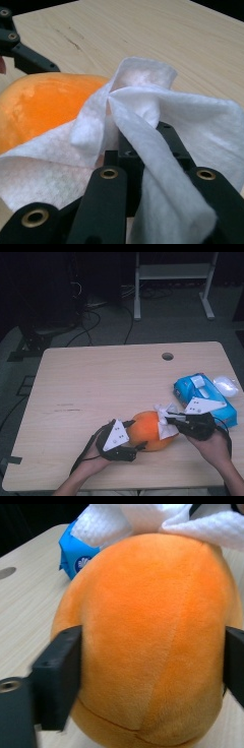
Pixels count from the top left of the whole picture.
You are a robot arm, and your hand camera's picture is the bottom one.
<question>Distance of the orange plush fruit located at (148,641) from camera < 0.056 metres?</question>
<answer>Nope</answer>
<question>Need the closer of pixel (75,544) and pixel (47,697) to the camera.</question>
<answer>pixel (47,697)</answer>
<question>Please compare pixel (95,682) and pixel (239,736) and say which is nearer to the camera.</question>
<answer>pixel (95,682)</answer>
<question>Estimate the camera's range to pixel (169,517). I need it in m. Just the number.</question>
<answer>0.097</answer>
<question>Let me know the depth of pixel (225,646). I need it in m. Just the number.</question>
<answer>0.088</answer>
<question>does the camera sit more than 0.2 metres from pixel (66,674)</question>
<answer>Nope</answer>
